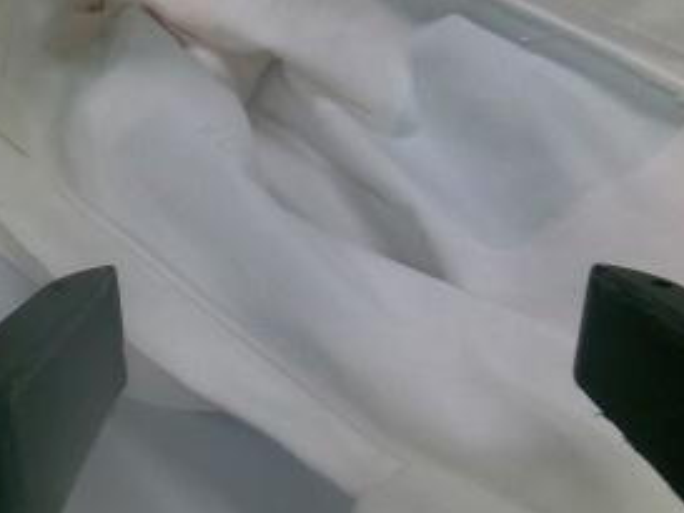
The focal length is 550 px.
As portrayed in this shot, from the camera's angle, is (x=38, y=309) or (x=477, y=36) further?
(x=477, y=36)

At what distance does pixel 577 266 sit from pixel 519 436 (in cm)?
5.5

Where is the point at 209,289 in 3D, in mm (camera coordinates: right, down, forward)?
(-37, 9, 147)

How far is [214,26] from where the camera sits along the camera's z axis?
0.721 ft

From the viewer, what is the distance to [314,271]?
13.9cm

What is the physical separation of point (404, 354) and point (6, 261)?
0.17 m

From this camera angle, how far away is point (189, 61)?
0.20 m

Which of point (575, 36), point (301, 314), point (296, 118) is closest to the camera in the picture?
point (301, 314)

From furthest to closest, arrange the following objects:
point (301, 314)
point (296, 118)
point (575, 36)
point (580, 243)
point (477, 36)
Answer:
point (296, 118)
point (477, 36)
point (575, 36)
point (580, 243)
point (301, 314)

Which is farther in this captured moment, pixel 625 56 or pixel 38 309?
pixel 625 56

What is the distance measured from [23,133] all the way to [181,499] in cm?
13.1

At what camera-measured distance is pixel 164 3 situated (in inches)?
8.85

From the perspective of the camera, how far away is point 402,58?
223mm

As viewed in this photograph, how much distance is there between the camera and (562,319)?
153mm

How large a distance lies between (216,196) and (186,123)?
0.105ft

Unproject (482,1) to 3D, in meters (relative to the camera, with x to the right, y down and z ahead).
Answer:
(0.050, -0.092, 0.199)

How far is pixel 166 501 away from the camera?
6.10 inches

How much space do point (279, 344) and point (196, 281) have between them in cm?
3.1

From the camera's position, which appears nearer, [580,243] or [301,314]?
[301,314]

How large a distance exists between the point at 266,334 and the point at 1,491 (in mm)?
83

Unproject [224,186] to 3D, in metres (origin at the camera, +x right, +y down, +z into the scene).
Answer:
(-0.034, -0.020, 0.152)

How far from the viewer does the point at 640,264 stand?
0.15m

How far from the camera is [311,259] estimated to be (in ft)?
0.46
